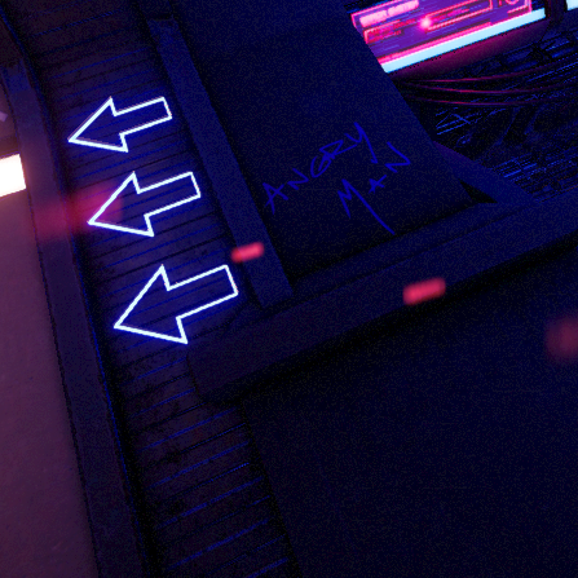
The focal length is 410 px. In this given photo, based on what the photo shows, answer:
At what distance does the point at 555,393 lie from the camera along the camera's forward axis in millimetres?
3775

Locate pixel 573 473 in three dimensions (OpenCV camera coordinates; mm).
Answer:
(2529, 1631, 3546)

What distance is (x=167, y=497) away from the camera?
4204 millimetres

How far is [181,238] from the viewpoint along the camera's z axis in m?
5.17

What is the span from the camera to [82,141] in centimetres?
581

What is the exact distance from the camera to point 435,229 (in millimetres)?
4750

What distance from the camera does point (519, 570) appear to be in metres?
3.37

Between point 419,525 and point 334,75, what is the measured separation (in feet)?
18.7

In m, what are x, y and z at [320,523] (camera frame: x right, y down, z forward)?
(0.29, 2.00, 3.66)

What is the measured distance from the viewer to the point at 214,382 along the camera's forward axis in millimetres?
3879

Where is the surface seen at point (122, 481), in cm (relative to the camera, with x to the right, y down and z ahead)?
(-153, 178, 409)

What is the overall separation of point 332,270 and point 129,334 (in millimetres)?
2378

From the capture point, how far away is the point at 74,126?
5960 millimetres

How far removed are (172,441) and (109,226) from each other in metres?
2.70

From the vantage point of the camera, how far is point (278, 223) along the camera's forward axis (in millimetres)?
5177

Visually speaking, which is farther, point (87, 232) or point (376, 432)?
point (87, 232)

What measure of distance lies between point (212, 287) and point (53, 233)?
6.55 ft

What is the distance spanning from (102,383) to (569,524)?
4.50m

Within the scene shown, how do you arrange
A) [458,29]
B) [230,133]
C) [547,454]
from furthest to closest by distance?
[458,29]
[230,133]
[547,454]

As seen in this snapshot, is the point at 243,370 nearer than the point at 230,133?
Yes

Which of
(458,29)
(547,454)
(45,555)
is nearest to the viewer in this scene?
(547,454)

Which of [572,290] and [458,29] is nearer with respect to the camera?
[572,290]

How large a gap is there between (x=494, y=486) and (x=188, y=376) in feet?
10.3
